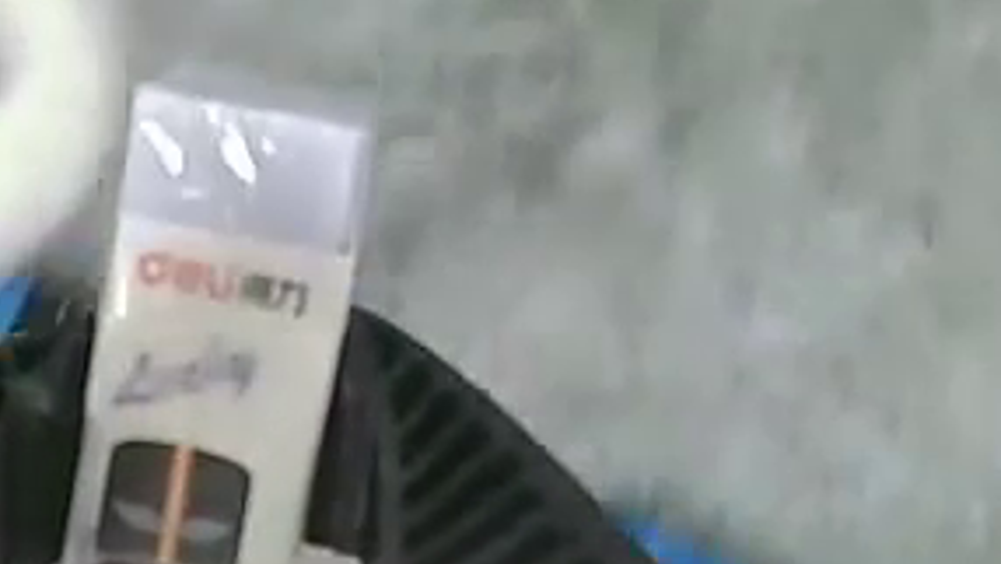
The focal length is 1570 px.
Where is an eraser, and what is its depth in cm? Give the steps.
Location: (215, 232)
Edges: (73, 490), (301, 531)
Apparent size = √((301 − 73)² + (531 − 490)²) = 232 px
Actual size ≈ 1.8 cm
Depth = focal length × actual size / apparent size = 1570 × 1.8 / 232 = 12.2 cm
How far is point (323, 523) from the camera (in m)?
0.124
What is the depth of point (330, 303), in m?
0.122
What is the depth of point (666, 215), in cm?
18.9
